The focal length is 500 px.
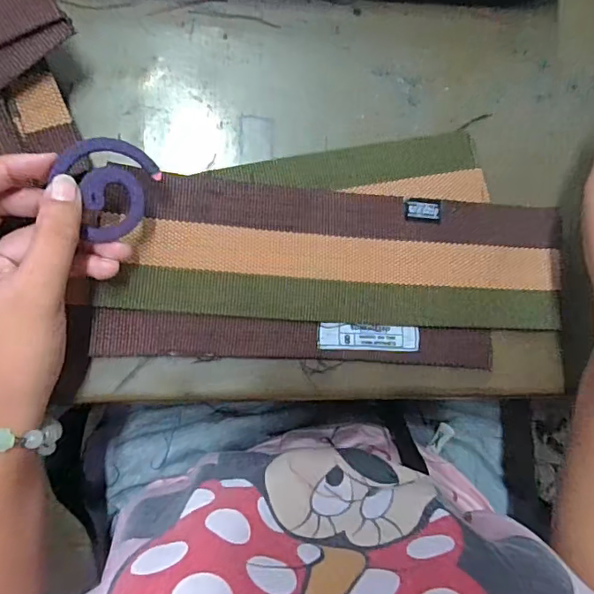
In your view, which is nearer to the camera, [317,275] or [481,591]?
[481,591]

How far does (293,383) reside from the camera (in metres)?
0.30

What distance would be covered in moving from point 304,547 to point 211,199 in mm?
189

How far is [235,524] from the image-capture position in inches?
9.21

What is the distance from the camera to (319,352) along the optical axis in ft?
0.97

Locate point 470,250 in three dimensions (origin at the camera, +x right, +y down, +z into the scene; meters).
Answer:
(0.109, -0.029, 0.306)

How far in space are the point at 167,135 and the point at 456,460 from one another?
351 mm

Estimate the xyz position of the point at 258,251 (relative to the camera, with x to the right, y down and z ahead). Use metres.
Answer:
(-0.023, -0.027, 0.291)

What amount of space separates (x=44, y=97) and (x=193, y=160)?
0.08 metres

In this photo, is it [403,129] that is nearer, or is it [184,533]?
[184,533]

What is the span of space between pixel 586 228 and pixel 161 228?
23.2 cm

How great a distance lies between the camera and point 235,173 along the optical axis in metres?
0.29

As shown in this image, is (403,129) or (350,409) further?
(350,409)

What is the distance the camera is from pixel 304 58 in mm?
304

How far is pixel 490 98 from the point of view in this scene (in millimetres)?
318

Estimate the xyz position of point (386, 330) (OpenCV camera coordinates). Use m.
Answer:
(0.054, 0.020, 0.301)

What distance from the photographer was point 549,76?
32.4cm

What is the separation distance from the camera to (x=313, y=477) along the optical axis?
31.8cm

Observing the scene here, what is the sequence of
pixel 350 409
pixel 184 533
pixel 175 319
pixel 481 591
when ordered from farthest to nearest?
1. pixel 350 409
2. pixel 175 319
3. pixel 184 533
4. pixel 481 591

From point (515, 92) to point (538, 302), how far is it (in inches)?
5.50

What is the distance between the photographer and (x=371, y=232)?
0.30 m

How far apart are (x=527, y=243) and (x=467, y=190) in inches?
2.04

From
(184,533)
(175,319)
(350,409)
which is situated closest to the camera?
(184,533)
